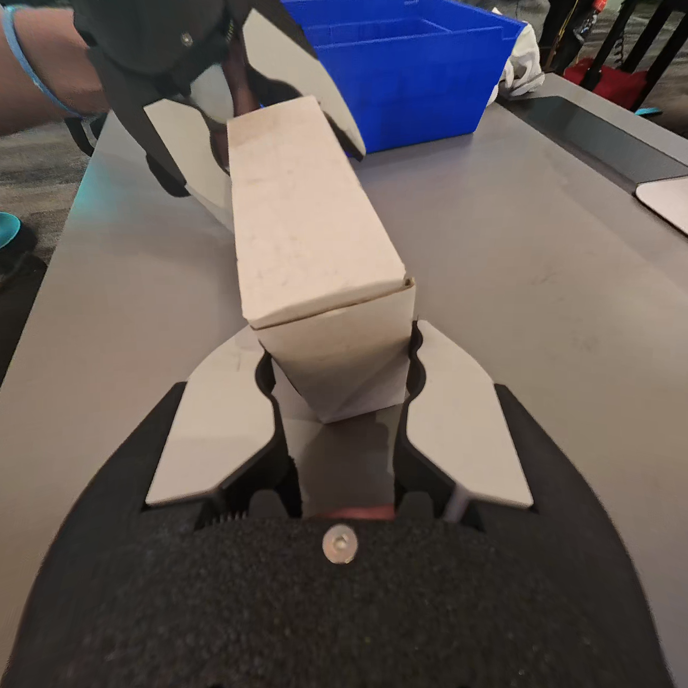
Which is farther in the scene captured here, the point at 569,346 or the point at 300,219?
the point at 569,346

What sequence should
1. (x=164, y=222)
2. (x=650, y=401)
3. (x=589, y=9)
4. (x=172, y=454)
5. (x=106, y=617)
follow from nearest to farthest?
(x=106, y=617), (x=172, y=454), (x=650, y=401), (x=164, y=222), (x=589, y=9)

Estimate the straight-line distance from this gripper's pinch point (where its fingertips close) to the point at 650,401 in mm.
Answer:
206

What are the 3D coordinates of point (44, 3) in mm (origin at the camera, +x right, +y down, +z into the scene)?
(-653, -743, 630)

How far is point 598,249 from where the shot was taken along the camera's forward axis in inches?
10.47

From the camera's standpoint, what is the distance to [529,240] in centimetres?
27.2

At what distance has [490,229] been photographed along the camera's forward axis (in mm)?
282

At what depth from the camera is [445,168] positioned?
1.129ft

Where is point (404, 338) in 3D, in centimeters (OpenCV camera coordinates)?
(2.4, -0.2, 11.3)

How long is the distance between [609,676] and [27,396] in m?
0.276

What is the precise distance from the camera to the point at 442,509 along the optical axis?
6.7 centimetres

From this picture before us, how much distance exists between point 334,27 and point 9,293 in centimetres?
52.2

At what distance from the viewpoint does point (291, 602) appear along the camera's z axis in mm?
43

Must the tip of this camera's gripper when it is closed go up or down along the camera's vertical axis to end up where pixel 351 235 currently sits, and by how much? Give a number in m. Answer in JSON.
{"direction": "up", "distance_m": 0.026}

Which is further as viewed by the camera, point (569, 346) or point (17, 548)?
point (569, 346)

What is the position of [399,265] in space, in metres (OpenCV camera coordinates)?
(0.017, -0.024, 0.089)

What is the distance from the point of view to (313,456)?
165 millimetres

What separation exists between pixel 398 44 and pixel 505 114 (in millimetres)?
252

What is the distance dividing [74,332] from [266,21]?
235 millimetres

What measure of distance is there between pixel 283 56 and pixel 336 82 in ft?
0.486

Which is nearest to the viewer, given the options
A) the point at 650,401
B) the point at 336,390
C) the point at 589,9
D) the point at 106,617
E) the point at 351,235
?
the point at 106,617

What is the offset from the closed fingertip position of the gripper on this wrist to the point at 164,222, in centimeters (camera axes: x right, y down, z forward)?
(-17.5, -10.9, 13.8)

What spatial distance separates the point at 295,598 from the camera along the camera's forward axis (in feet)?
0.141

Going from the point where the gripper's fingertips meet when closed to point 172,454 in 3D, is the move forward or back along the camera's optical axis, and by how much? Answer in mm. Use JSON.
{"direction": "back", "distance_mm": 75}

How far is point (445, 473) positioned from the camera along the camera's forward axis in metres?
0.064

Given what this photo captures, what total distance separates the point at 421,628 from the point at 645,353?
26.4cm

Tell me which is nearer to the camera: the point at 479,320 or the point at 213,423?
the point at 213,423
